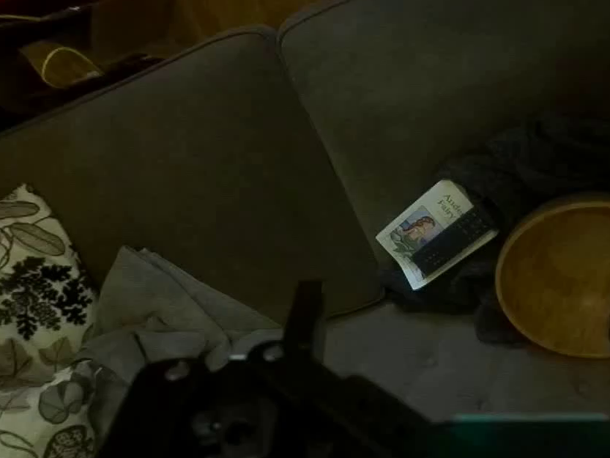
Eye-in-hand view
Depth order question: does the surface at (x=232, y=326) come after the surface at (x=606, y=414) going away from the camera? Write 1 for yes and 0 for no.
1
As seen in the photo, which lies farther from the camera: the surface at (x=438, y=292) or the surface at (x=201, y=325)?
the surface at (x=201, y=325)
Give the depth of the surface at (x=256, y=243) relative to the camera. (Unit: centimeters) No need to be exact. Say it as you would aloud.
one hundred two centimetres
